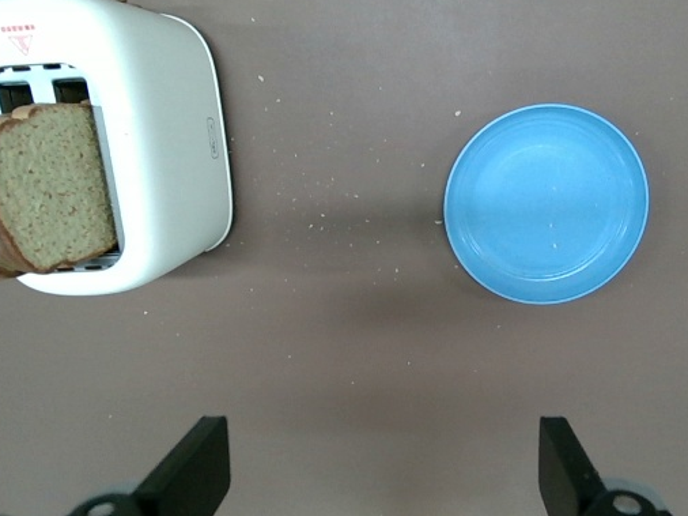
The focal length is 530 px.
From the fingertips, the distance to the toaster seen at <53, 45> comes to 360 mm.
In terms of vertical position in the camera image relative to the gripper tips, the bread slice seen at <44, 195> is further up.
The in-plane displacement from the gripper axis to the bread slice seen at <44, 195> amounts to 234 mm to the left and 68 mm up.
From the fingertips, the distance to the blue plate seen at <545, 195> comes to 400 mm.
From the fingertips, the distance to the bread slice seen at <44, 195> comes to 304 mm.
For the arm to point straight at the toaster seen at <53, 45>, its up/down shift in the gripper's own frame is 169 mm up.
